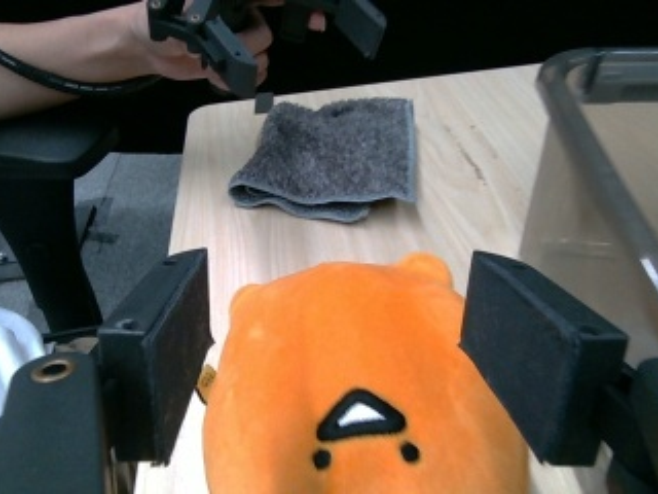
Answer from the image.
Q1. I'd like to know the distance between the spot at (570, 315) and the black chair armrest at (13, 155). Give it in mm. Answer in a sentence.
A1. Measured in 3D, the distance from the spot at (570, 315) to the black chair armrest at (13, 155) is 410 mm.

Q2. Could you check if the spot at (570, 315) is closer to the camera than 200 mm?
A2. yes

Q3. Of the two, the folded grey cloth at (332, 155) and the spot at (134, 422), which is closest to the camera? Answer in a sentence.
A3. For the folded grey cloth at (332, 155) versus the spot at (134, 422), closer to the camera is the spot at (134, 422).

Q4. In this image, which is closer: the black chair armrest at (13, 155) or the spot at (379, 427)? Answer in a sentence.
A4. In the depth comparison of the black chair armrest at (13, 155) and the spot at (379, 427), the closer one is the spot at (379, 427).

